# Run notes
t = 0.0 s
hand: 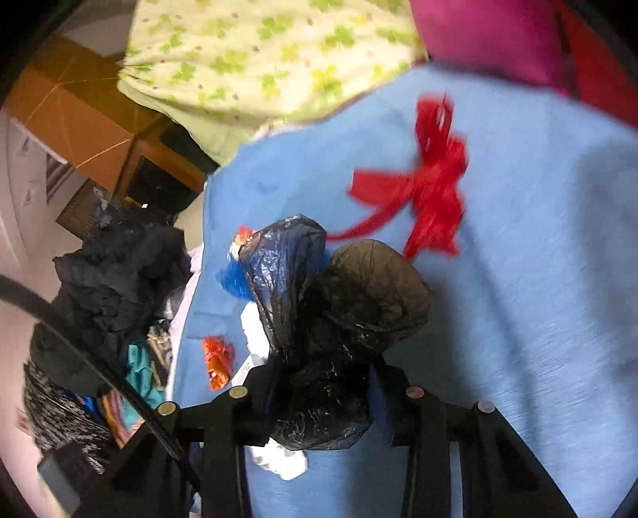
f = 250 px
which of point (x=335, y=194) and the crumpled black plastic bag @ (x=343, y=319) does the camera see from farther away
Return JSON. {"answer": "point (x=335, y=194)"}
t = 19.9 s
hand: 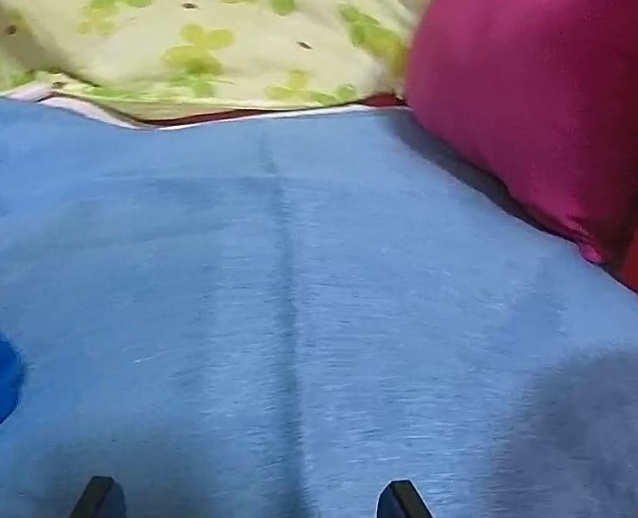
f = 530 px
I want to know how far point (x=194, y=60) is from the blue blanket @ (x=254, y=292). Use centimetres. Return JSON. {"answer_cm": 52.3}
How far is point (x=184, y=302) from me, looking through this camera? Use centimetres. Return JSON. {"answer_cm": 30.4}
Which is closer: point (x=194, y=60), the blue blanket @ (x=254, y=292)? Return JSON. {"answer": "blue blanket @ (x=254, y=292)"}
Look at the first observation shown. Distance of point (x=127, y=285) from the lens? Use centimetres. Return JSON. {"answer_cm": 45.0}
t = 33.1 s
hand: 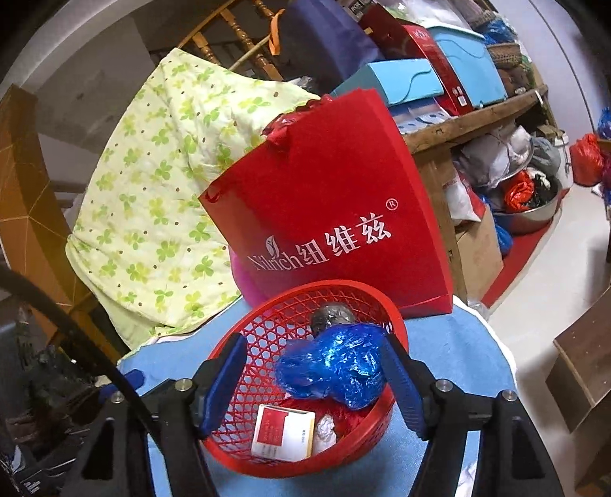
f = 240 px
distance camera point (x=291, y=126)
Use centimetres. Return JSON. {"answer_cm": 24.0}
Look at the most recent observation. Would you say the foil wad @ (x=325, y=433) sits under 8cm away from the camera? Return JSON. {"answer": false}
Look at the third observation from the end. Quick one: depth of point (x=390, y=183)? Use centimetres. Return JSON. {"answer_cm": 22.3}
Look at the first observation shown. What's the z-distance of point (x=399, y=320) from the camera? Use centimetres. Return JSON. {"answer_cm": 9.5}
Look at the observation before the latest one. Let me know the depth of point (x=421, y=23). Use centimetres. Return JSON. {"answer_cm": 53.7}
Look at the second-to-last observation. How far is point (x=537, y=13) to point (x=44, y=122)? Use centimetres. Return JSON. {"answer_cm": 51.5}
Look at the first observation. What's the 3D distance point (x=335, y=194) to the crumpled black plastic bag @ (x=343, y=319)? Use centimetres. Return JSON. {"answer_cm": 23.8}
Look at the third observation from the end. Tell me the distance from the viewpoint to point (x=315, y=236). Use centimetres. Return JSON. {"answer_cm": 9.6}
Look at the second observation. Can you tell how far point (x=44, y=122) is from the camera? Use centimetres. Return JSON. {"answer_cm": 53.5}
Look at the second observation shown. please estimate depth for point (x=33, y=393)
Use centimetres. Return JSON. {"answer_cm": 24.3}
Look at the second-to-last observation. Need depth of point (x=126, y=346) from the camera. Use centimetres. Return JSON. {"answer_cm": 27.5}
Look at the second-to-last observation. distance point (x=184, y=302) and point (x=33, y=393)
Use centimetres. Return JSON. {"answer_cm": 10.4}
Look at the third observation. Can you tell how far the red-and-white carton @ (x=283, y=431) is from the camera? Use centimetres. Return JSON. {"answer_cm": 15.3}
